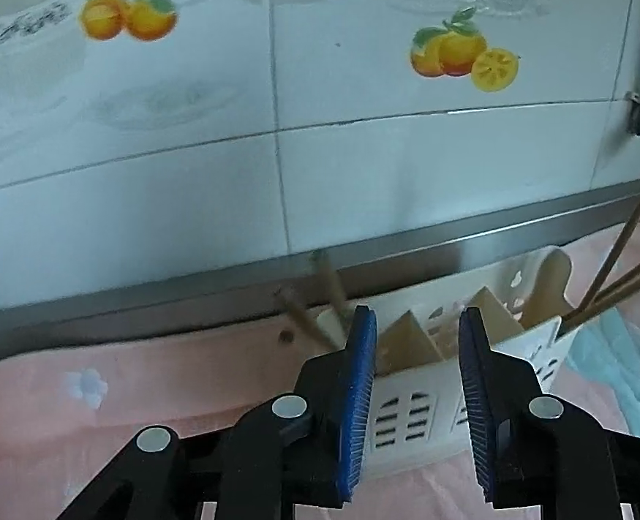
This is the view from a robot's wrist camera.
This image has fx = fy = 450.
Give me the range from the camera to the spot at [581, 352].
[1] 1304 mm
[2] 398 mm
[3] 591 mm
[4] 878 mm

2

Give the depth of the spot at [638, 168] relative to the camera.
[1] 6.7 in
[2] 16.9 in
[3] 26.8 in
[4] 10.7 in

2

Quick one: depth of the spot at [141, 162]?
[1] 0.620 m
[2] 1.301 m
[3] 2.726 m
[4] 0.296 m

4

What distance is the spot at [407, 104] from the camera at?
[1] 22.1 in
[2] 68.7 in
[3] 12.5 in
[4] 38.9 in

3

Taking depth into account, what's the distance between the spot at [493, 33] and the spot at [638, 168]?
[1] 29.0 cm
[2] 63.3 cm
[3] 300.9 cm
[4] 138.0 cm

1

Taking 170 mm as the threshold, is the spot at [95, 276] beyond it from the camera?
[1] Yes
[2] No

1

